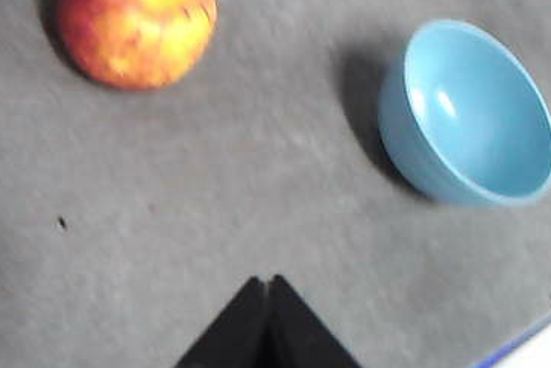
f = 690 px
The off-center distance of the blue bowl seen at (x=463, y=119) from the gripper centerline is 13.5cm right.
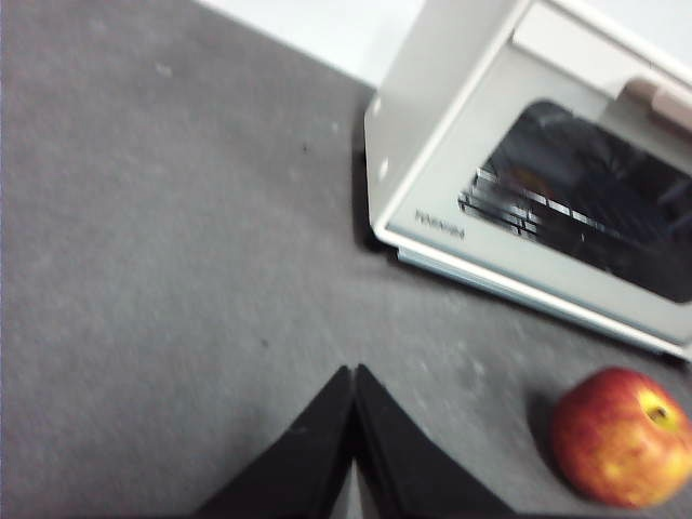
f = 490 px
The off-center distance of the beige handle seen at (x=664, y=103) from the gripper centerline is 16.5cm right.
